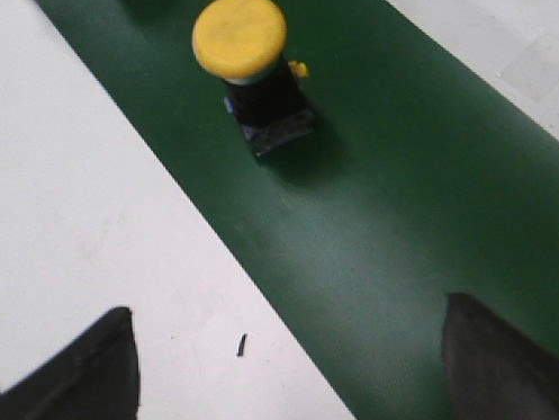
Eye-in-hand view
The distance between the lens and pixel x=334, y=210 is 26cm.
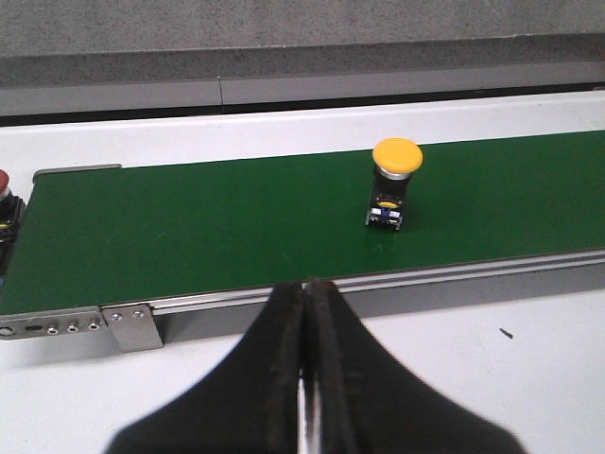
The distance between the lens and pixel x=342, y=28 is 57cm.
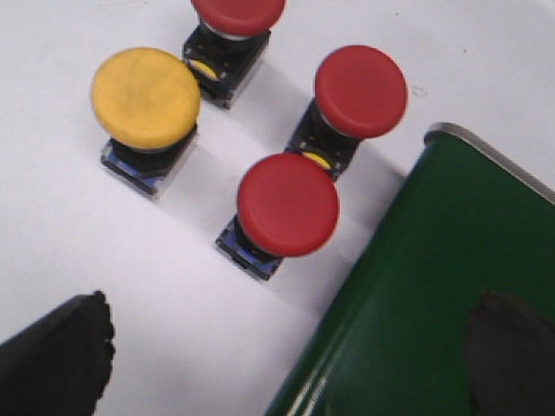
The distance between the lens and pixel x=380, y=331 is 20cm.
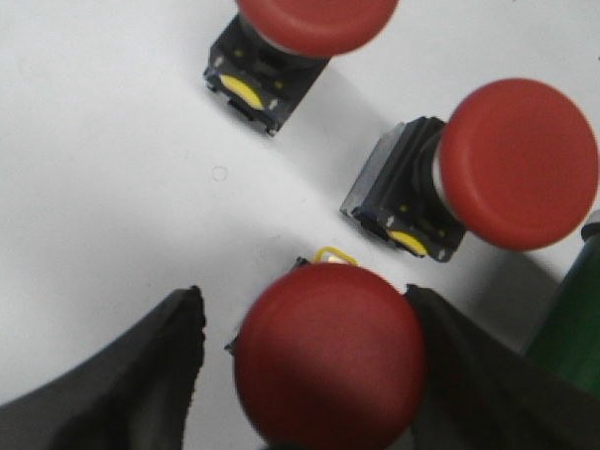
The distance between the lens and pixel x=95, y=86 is 16cm.
